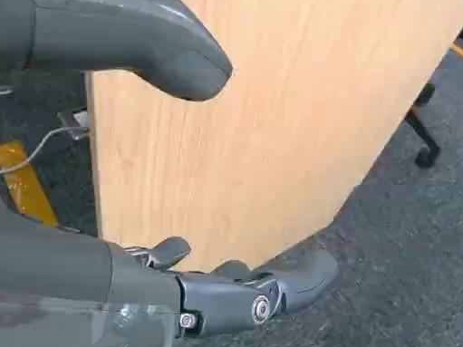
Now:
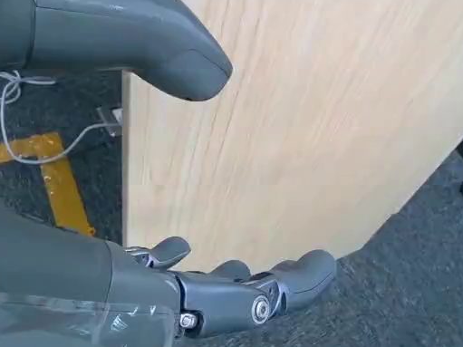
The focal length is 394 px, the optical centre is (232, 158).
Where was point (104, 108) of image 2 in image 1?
[65, 112]
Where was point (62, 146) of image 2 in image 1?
[25, 153]
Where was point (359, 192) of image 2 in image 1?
[320, 164]
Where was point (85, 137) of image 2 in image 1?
[48, 142]
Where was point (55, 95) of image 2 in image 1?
[12, 105]
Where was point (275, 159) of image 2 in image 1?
[237, 132]
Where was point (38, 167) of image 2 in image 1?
[2, 176]
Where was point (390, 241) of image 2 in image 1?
[356, 215]
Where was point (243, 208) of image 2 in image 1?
[212, 185]
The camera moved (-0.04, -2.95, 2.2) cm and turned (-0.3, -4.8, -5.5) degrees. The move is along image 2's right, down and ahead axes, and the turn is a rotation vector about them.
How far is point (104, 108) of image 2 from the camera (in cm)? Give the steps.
Same point in image 1: (65, 112)
Lens distortion: small
Without the rotation = (65, 112) rotated by (0.3, 4.8, 5.5) degrees = (108, 98)
Disparity in y = 98 - 108 = -10 px
Pixels from centre = 98 - 158 = -60 px
Depth = (focal length × move down - pixels from centre × move ahead) / disparity = (394 × (-2.95) - (-60) × 2.2) / (-10) = (-1162.3 - (-132)) / (-10) = -1030.3 / (-10) = 103.0 cm
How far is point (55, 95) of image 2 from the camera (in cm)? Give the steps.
Same point in image 1: (12, 105)
Lens distortion: small
Without the rotation = (12, 105) rotated by (0.3, 4.8, 5.5) degrees = (59, 87)
Disparity in y = 87 - 95 = -8 px, too small to triangulate
Depth ≈ 104.5 cm
